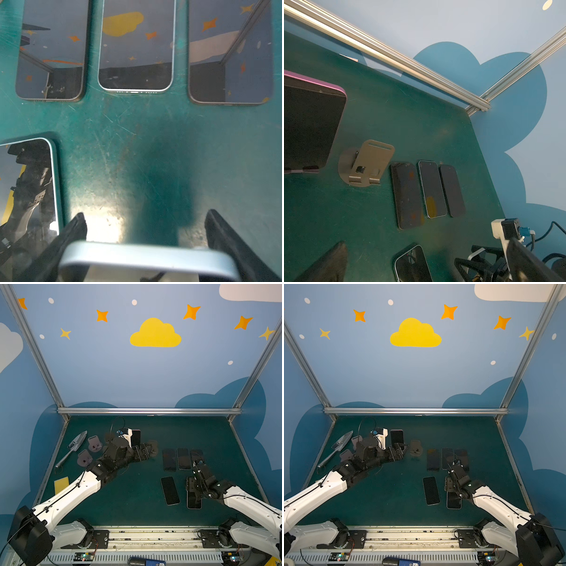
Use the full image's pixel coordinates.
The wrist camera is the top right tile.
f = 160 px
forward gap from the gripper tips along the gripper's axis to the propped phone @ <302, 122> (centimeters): 12
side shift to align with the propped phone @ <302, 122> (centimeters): 14 left
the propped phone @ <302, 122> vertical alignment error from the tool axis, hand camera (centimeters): 4 up
